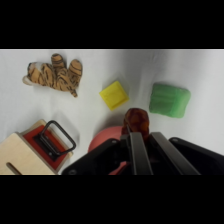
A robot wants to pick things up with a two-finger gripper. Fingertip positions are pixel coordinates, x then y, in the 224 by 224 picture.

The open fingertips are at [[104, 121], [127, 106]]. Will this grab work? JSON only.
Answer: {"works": false, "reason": "slips"}

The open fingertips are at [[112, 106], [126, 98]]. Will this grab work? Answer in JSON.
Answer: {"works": false, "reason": "too_narrow"}

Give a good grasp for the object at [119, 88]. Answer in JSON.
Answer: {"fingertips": [[103, 103], [126, 86]]}

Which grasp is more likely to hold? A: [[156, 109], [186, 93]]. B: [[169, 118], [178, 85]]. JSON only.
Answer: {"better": "B", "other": "slips"}

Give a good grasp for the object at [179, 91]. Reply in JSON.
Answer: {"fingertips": [[166, 117], [172, 84]]}

